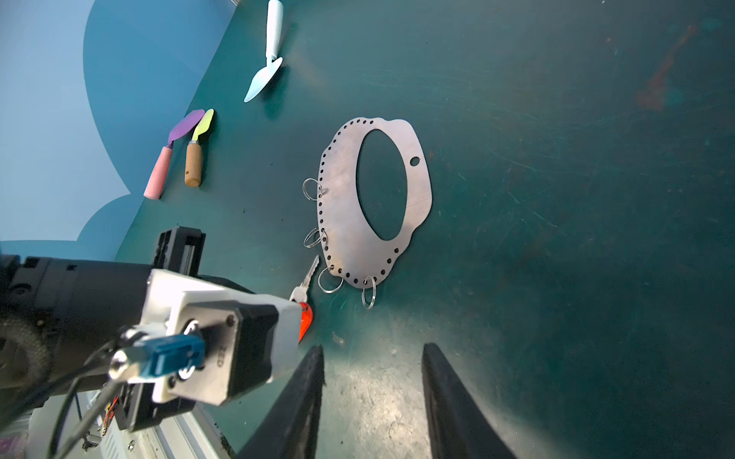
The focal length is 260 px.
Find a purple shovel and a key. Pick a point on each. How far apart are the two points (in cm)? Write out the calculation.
Purple shovel: at (154, 188), depth ≈ 51.9 cm
Key: at (299, 292), depth ≈ 24.7 cm
Difference across the image ≈ 38.4 cm
Depth difference = 51.9 - 24.7 = 27.2 cm
Straight-line distance = √(difference across the image² + depth difference²) = √(38.4² + 27.2²) = 47.1 cm
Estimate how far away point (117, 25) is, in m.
0.545
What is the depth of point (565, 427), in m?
0.128
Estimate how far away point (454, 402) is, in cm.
7.0
